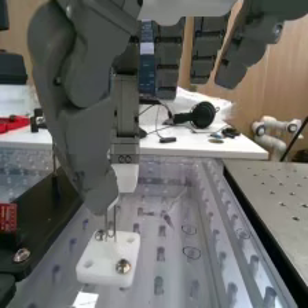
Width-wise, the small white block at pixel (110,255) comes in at 4 centimeters.
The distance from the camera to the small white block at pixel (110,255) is 14 centimeters.
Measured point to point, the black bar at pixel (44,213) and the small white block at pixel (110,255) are 9 centimeters apart.
